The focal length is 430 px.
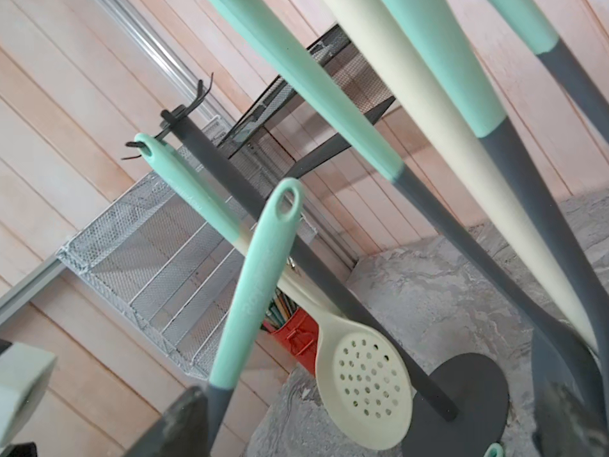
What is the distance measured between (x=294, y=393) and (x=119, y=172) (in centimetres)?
50.9

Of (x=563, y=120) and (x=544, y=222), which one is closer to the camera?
(x=544, y=222)

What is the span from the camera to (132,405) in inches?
32.68

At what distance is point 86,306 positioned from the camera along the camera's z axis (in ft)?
2.698

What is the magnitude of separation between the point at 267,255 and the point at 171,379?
708mm

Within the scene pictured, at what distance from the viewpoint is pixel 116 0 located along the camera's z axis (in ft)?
2.994

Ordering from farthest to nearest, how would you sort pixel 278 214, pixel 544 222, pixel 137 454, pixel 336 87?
pixel 278 214 → pixel 336 87 → pixel 544 222 → pixel 137 454

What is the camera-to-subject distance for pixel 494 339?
0.510m

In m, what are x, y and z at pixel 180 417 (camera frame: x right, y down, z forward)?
(-0.022, 0.032, 0.090)

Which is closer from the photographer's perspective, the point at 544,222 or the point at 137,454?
the point at 137,454

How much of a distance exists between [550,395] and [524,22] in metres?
0.102

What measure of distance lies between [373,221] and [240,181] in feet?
1.925

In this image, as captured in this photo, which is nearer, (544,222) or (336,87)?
(544,222)

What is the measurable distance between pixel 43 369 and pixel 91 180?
0.708 meters

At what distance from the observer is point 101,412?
2.652 ft

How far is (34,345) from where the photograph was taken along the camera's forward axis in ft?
2.577

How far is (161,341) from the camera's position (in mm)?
815

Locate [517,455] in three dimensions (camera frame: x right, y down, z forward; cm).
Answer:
(19.6, 19.1, 39.2)

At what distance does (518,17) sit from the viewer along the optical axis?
0.122m

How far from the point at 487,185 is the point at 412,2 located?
7.6cm

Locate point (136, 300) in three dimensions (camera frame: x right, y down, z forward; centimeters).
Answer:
(-27.0, 10.4, 79.9)

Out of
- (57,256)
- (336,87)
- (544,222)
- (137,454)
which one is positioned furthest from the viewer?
(57,256)

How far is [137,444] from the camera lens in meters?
0.085
